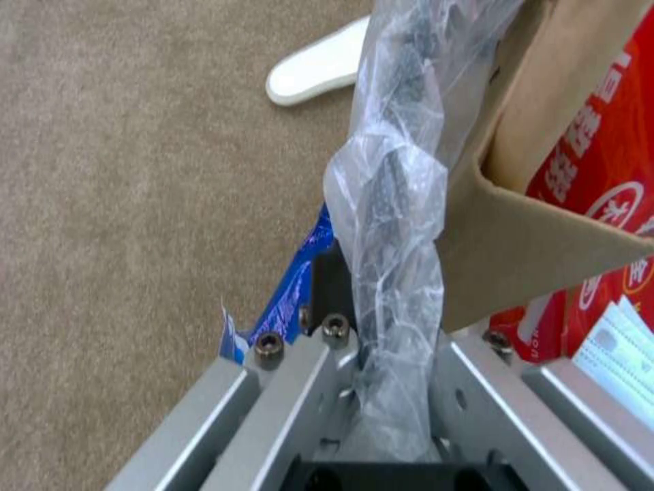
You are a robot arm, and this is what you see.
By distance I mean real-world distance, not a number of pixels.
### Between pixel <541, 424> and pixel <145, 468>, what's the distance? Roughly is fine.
Approx. 8 cm

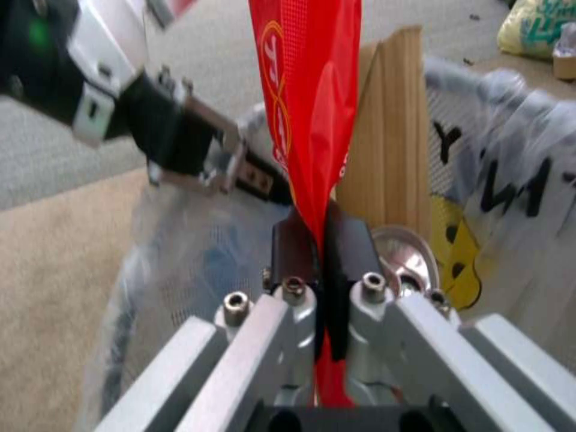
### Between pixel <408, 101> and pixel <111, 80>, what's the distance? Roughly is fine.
Approx. 15 cm

